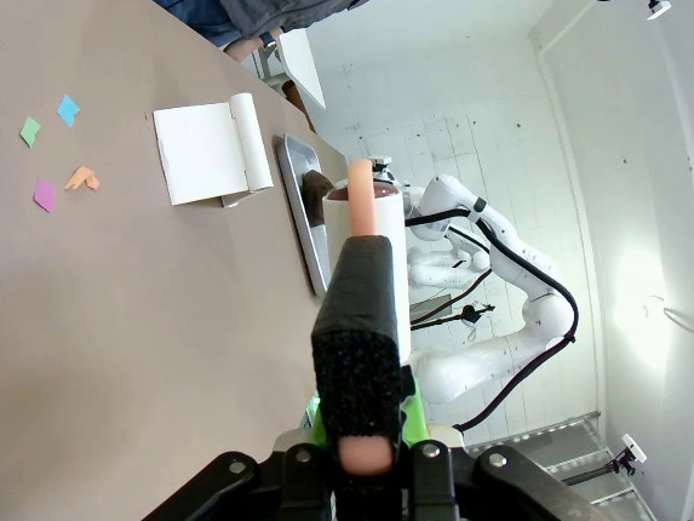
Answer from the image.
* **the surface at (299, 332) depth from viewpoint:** 73.0 centimetres.
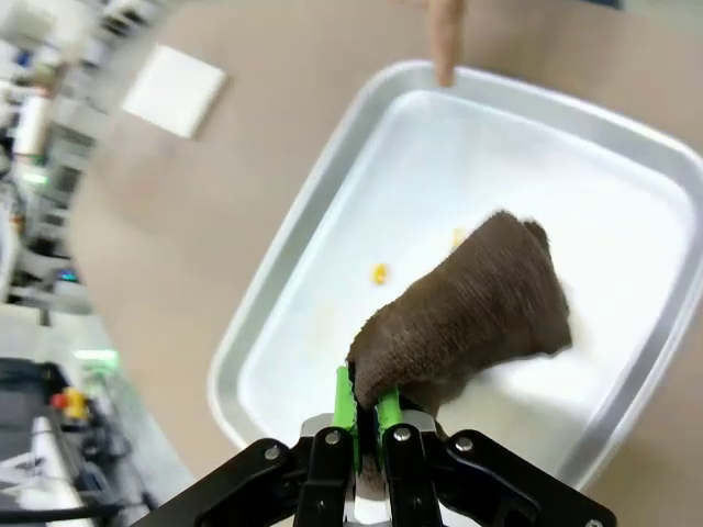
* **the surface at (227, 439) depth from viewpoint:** 36.7 centimetres.
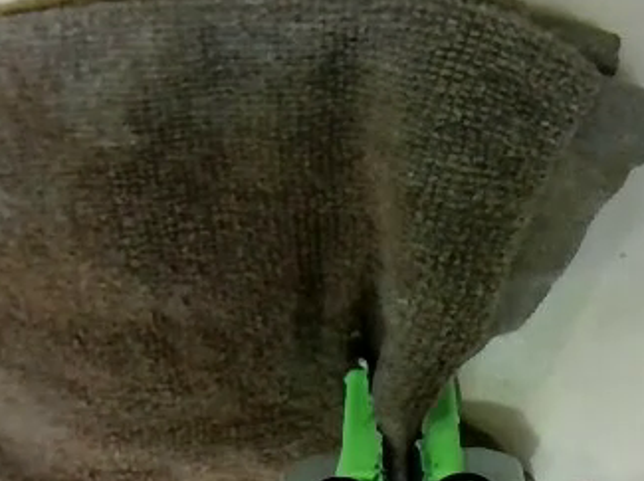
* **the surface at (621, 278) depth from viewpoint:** 14.6 centimetres.
